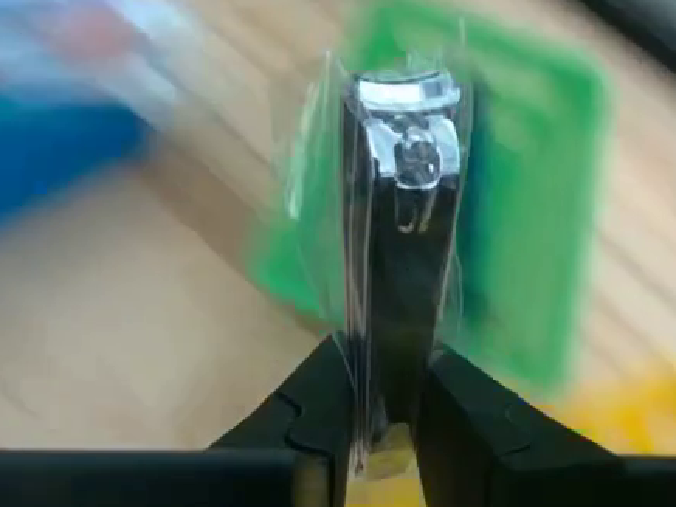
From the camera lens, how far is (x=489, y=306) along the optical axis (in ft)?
0.734

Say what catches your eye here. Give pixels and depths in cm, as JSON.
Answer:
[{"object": "wrapped nail clipper", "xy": [400, 248], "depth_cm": 6.6}]

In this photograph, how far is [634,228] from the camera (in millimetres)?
272

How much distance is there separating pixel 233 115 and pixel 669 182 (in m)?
0.249

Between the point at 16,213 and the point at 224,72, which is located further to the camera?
the point at 224,72

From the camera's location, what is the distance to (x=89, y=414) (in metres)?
0.200

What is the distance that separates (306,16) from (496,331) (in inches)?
8.37

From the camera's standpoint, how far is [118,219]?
23.5 centimetres

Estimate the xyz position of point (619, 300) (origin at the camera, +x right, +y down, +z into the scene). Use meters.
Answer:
(0.143, 0.024, 0.253)

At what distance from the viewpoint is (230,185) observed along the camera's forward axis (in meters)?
0.250

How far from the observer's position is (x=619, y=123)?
0.301 metres

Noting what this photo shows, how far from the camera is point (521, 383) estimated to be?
19.6cm

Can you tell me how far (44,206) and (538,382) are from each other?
0.227 metres

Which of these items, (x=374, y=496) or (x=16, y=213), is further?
(x=16, y=213)

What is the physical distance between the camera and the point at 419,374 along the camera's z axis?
0.084 meters

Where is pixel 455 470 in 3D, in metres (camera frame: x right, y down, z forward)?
(0.017, 0.031, 0.071)

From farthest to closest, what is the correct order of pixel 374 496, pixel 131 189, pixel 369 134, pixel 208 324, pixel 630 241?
pixel 630 241 > pixel 131 189 > pixel 208 324 > pixel 374 496 > pixel 369 134

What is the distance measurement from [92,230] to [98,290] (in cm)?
3.0
